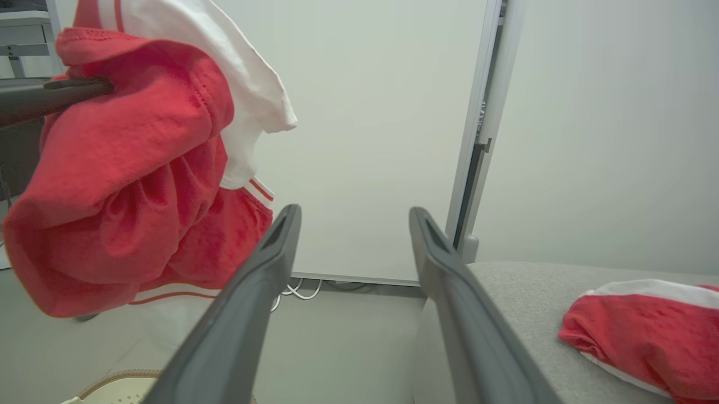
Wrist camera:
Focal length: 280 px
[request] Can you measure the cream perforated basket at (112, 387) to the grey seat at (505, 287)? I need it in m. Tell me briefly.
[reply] 0.64 meters or so.
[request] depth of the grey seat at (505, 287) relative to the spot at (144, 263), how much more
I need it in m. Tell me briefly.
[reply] About 0.25 meters further away.
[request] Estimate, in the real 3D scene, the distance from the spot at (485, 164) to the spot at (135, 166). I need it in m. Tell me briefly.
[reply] Somewhere around 0.69 meters.
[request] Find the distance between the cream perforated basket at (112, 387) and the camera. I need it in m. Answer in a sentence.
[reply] That's 0.42 meters.
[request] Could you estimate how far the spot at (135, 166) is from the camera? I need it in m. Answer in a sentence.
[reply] The camera is 0.12 meters from the spot at (135, 166).
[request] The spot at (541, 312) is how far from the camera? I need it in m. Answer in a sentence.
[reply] The depth is 0.33 meters.
